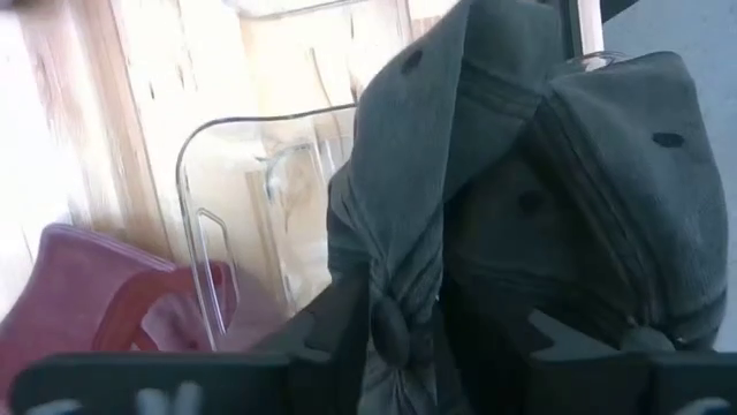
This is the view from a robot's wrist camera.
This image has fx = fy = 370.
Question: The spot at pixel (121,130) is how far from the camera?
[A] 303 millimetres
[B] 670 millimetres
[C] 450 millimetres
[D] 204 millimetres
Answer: [A]

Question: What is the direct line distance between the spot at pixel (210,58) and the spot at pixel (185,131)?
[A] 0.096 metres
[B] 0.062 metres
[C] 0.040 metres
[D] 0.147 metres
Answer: [B]

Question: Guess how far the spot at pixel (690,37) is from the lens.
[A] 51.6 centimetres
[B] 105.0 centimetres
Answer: [B]

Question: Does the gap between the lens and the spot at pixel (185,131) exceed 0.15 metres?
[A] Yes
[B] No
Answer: [A]

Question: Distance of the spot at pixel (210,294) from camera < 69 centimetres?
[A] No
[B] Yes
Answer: [B]

